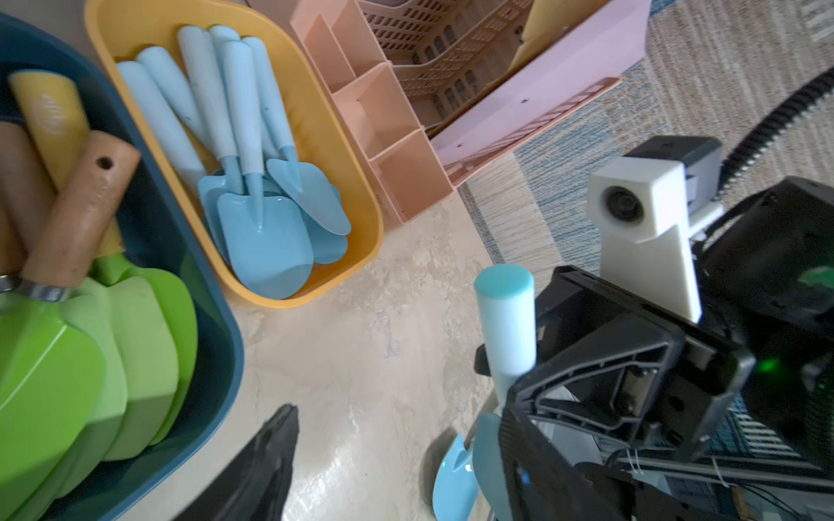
Operator: Please identify which of the yellow handle at pixel x=62, y=113 and the yellow bin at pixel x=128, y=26 is closest to the gripper fingertips.
Robot: the yellow handle
